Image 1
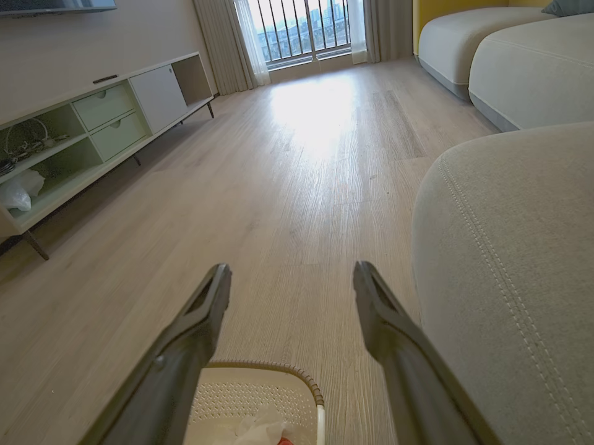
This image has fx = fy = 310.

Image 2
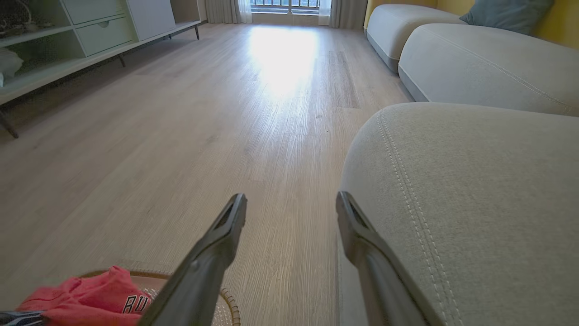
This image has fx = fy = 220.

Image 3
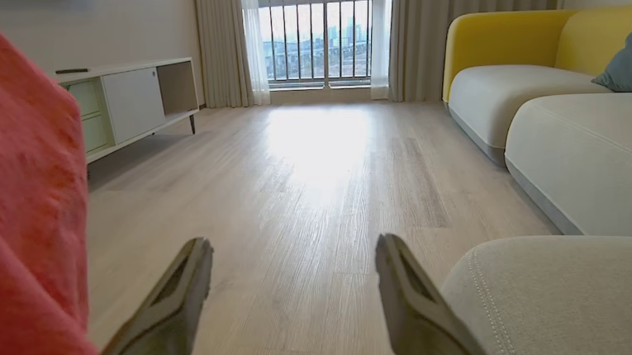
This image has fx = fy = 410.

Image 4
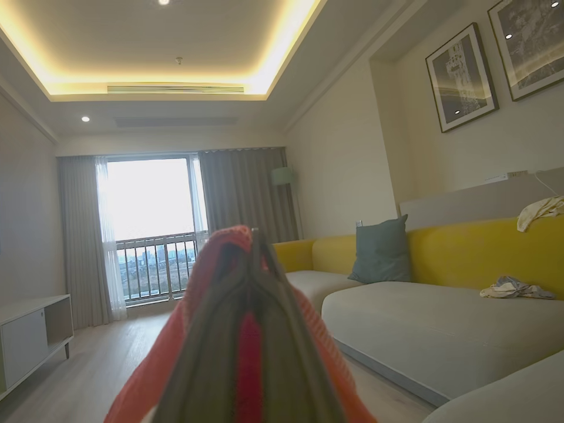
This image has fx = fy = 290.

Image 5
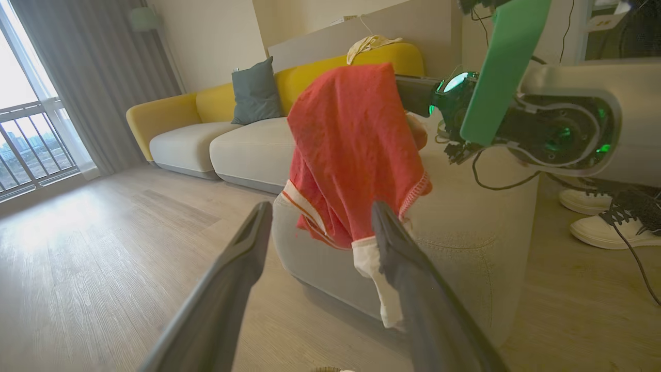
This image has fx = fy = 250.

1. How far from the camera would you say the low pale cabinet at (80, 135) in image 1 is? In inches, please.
52.0 inches
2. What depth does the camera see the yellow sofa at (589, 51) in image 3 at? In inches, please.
81.6 inches
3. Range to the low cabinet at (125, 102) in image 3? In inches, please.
73.5 inches
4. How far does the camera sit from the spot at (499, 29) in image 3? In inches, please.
99.2 inches
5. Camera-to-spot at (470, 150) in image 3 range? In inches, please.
81.3 inches
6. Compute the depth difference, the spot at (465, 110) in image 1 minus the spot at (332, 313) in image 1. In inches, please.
32.4 inches
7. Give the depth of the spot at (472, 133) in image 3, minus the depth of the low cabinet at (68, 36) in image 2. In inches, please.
41.3 inches
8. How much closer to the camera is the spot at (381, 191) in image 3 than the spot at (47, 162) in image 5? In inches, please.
32.7 inches
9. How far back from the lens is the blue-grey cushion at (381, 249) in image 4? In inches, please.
76.0 inches
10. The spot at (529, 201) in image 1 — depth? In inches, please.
11.9 inches
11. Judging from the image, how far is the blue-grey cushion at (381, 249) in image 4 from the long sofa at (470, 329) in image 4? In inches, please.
37.7 inches
